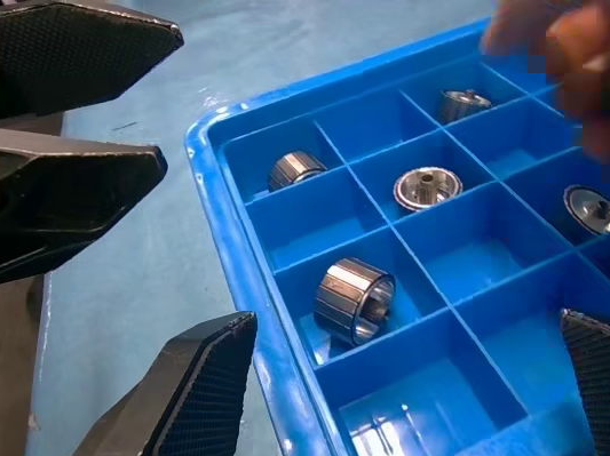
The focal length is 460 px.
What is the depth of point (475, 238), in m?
0.225
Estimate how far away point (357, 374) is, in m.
0.171
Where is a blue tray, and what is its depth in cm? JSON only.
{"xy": [412, 431], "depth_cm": 17.5}
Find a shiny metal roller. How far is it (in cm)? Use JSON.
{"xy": [354, 302], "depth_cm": 17.7}
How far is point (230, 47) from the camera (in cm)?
48.7
